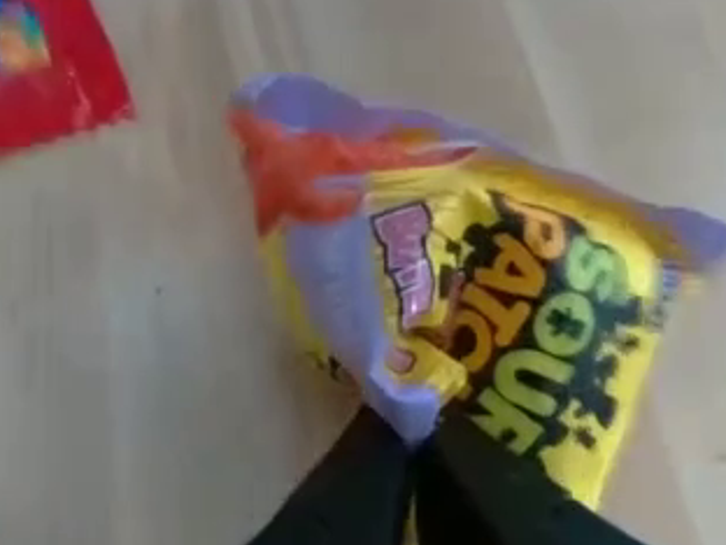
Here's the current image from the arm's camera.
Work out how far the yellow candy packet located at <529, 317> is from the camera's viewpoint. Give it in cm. 10.4 centimetres
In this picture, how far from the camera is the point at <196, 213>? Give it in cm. 13.8 centimetres
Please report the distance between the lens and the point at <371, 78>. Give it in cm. 15.9 centimetres
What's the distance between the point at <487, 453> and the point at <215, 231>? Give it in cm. 7.0 centimetres
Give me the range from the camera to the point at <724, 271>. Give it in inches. 5.7 inches
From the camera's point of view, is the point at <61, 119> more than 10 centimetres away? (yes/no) yes
